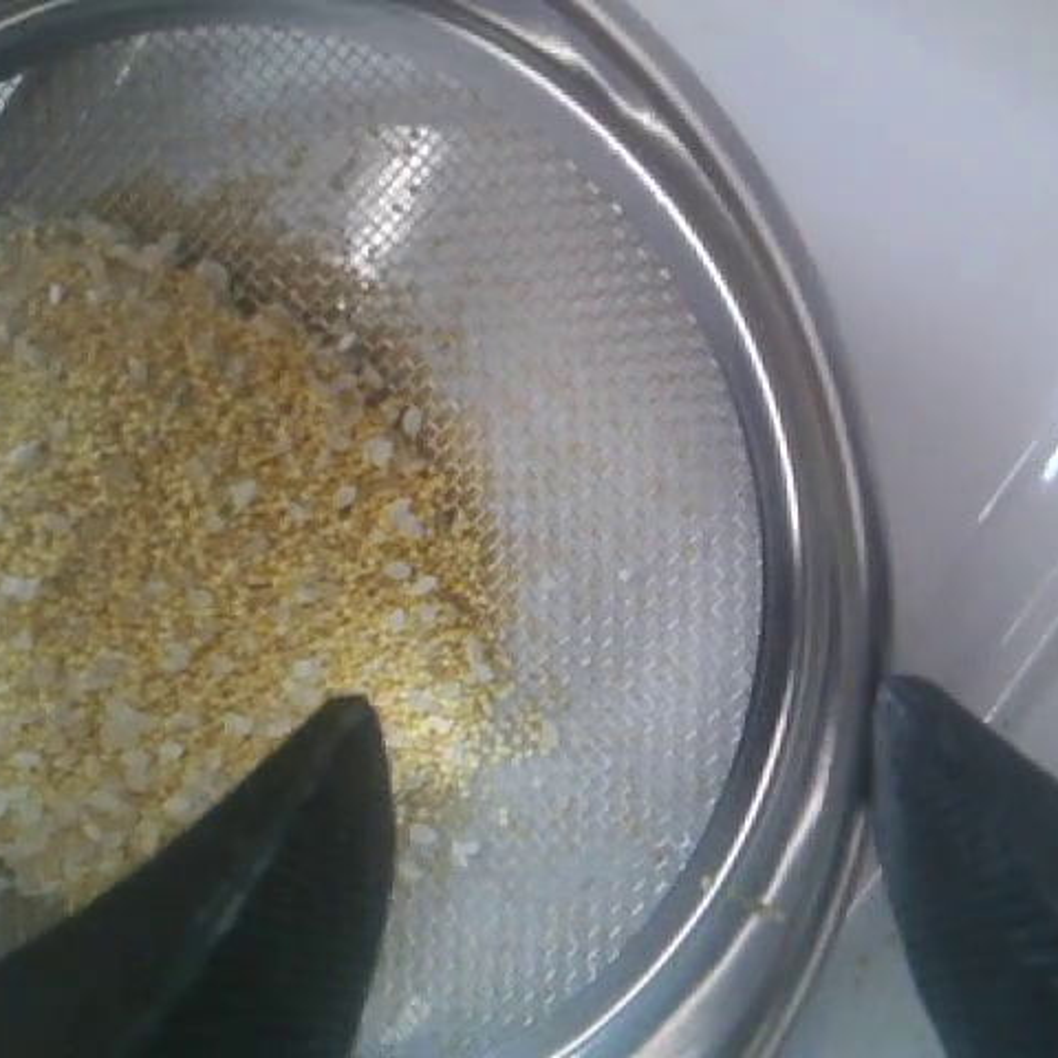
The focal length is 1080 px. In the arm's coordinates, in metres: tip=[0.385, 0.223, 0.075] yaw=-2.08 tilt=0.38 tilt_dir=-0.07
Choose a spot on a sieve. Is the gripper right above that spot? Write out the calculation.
Sieve: pixel (516, 170)
Going straight down, the gripper lands at: (662, 697)
Gap right in the picture ≈ -0.026 m
Gap up in the picture ≈ 0.083 m
Picture right, in the arm's axes = (cos(yaw), sin(yaw)) = (cos(-2.08), sin(-2.08)) = (-0.487, -0.873)
Picture up, in the arm's axes = (-sin(yaw), cos(yaw)) = (0.873, -0.487)
Move = gap right × picture right + gap up × picture up = -0.026 × (-0.487, -0.873) + 0.083 × (0.873, -0.487) = (0.085, -0.018) m
New position = tip + move = (0.385, 0.223) + (0.085, -0.018) = (0.470, 0.205) m
Distance to move = √(0.085² + (-0.018)²) = 0.087 m
Lined up (within 0.02 m)? 0.087 ≥ 0.02, so no
